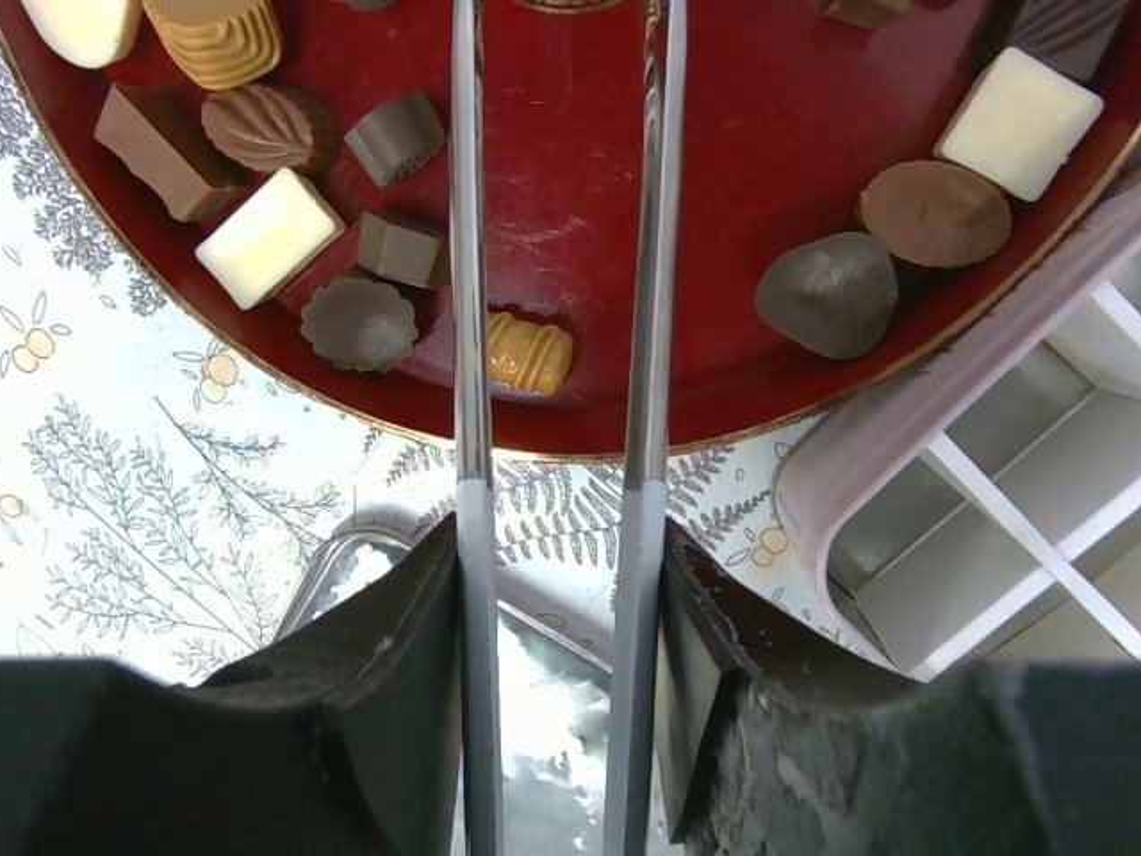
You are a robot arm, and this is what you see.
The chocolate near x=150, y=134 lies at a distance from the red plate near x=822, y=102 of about 175 millimetres.
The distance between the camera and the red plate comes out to 200 millimetres.
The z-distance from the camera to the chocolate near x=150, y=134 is 198 millimetres.
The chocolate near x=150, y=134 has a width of 20 millimetres.
